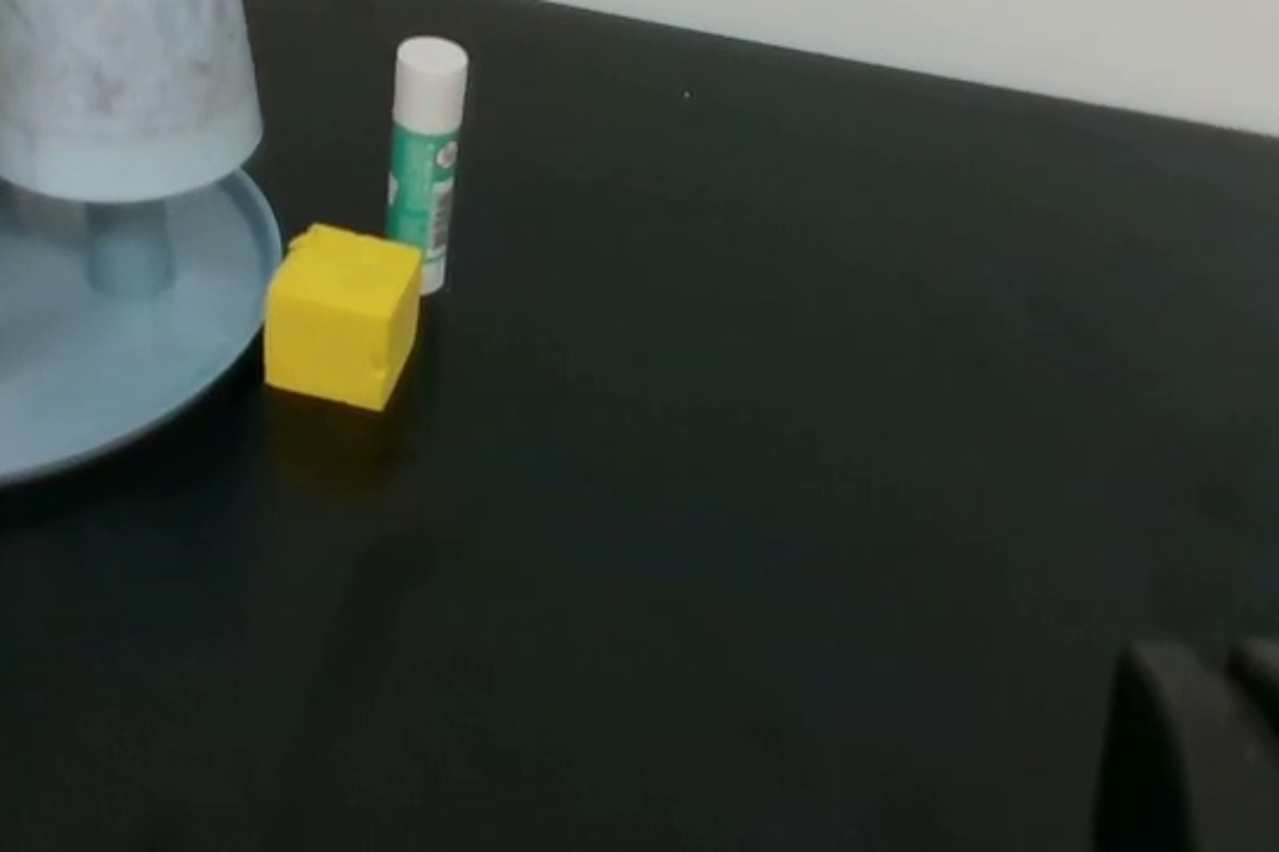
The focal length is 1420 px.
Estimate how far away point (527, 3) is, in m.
0.514
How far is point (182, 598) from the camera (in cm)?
29.9
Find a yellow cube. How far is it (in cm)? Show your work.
Location: (343, 298)
Opposite edges: (321, 398), (360, 235)
Apparent size = sqrt((360 - 321)^2 + (398 - 235)^2) = 168 px
Physical size ≈ 4.1 cm
Depth = focal length * physical size / apparent size = 1420 * 4.1 / 168 = 34.7 cm
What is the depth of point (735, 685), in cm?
30.7
